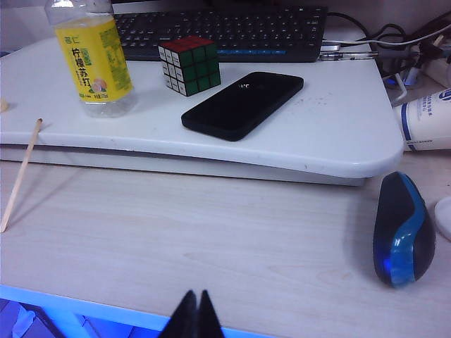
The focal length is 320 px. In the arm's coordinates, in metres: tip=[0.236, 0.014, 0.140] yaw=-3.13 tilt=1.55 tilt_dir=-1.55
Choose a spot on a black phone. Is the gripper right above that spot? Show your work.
Black phone: pixel (243, 103)
Going straight down, the gripper lands: below the picture
Gap right in the picture ≈ 0.012 m
Gap up in the picture ≈ 0.295 m
Picture right, in the arm's axes = (cos(yaw), sin(yaw)) = (cos(-3.13), sin(-3.13)) = (-1.000, -0.012)
Picture up, in the arm's axes = (-sin(yaw), cos(yaw)) = (0.012, -1.000)
Move = gap right × picture right + gap up × picture up = 0.012 × (-1.000, -0.012) + 0.295 × (0.012, -1.000) = (-0.008, -0.295) m
New position = tip + move = (0.236, 0.014) + (-0.008, -0.295) = (0.228, -0.281) m
Distance to move = √((-0.008)² + (-0.295)²) = 0.295 m
Lined up (within 0.02 m)? 0.295 ≥ 0.02, so no
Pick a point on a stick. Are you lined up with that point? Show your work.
Stick: pixel (20, 174)
Going straight down, the gripper lands: below the picture
Gap right in the picture ≈ -0.251 m
Gap up in the picture ≈ 0.243 m
Picture right, in the arm's axes = (cos(yaw), sin(yaw)) = (cos(-3.13), sin(-3.13)) = (-1.000, -0.012)
Picture up, in the arm's axes = (-sin(yaw), cos(yaw)) = (0.012, -1.000)
Move = gap right × picture right + gap up × picture up = -0.251 × (-1.000, -0.012) + 0.243 × (0.012, -1.000) = (0.254, -0.240) m
New position = tip + move = (0.236, 0.014) + (0.254, -0.240) = (0.490, -0.226) m
Distance to move = √(0.254² + (-0.240)²) = 0.349 m
Lined up (within 0.02 m)? 0.349 ≥ 0.02, so no
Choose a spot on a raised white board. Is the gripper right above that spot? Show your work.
Raised white board: pixel (337, 133)
Going straight down, the gripper lands: below the picture
Gap right in the picture ≈ 0.106 m
Gap up in the picture ≈ 0.231 m
Picture right, in the arm's axes = (cos(yaw), sin(yaw)) = (cos(-3.13), sin(-3.13)) = (-1.000, -0.012)
Picture up, in the arm's axes = (-sin(yaw), cos(yaw)) = (0.012, -1.000)
Move = gap right × picture right + gap up × picture up = 0.106 × (-1.000, -0.012) + 0.231 × (0.012, -1.000) = (-0.103, -0.232) m
New position = tip + move = (0.236, 0.014) + (-0.103, -0.232) = (0.133, -0.218) m
Distance to move = √((-0.103)² + (-0.232)²) = 0.254 m
Lined up (within 0.02 m)? 0.254 ≥ 0.02, so no
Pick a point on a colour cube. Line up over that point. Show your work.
Colour cube: pixel (188, 65)
Going straight down, the gripper lands: below the picture
Gap right in the picture ≈ -0.055 m
Gap up in the picture ≈ 0.357 m
Picture right, in the arm's axes = (cos(yaw), sin(yaw)) = (cos(-3.13), sin(-3.13)) = (-1.000, -0.012)
Picture up, in the arm's axes = (-sin(yaw), cos(yaw)) = (0.012, -1.000)
Move = gap right × picture right + gap up × picture up = -0.055 × (-1.000, -0.012) + 0.357 × (0.012, -1.000) = (0.059, -0.356) m
New position = tip + move = (0.236, 0.014) + (0.059, -0.356) = (0.295, -0.342) m
Distance to move = √(0.059² + (-0.356)²) = 0.361 m
Lined up before moving (within 0.02 m)? 0.361 ≥ 0.02, so no
